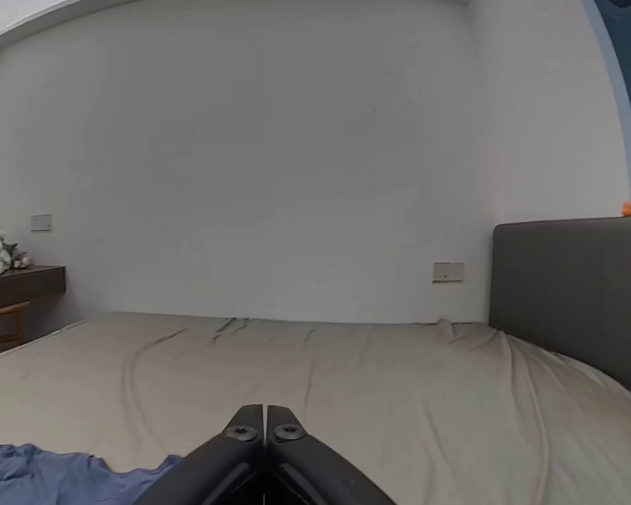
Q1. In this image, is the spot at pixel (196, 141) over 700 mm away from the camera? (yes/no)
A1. yes

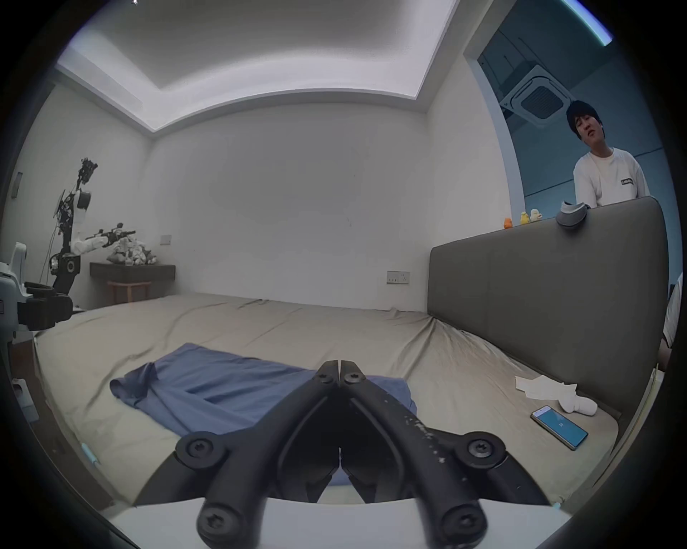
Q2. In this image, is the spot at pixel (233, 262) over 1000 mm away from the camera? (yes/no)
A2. yes

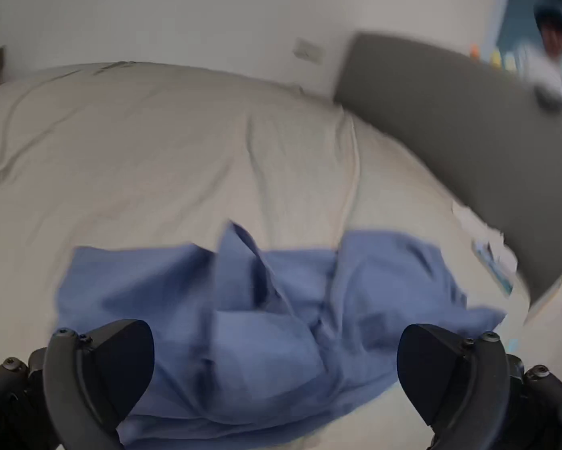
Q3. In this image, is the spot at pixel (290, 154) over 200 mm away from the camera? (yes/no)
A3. yes

